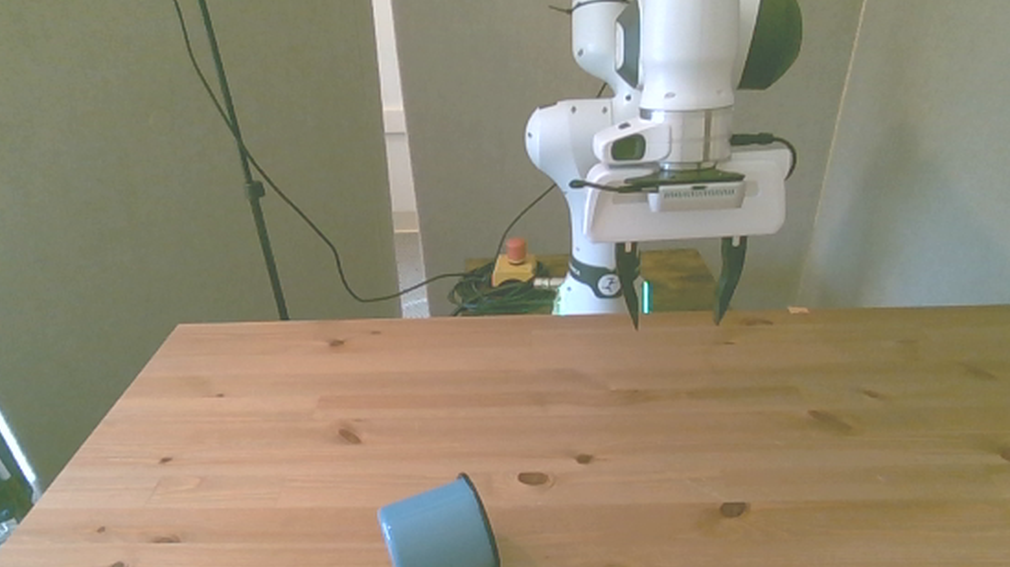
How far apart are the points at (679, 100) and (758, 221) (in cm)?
14.9
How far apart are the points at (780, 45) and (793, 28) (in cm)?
2.1
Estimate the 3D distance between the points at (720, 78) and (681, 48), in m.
0.04
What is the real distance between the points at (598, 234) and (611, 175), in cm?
6.0
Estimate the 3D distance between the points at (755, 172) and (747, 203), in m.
0.03
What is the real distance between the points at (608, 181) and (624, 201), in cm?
3.0
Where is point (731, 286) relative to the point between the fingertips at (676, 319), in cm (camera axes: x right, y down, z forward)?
4.9, -3.2, -3.0
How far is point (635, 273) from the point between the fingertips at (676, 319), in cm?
7.5
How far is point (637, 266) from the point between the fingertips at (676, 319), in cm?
8.0
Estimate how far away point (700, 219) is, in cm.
70.7
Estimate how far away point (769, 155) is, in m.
0.69
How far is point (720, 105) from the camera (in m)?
0.64
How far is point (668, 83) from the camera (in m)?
0.64
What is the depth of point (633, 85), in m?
0.71
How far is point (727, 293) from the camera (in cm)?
74.8
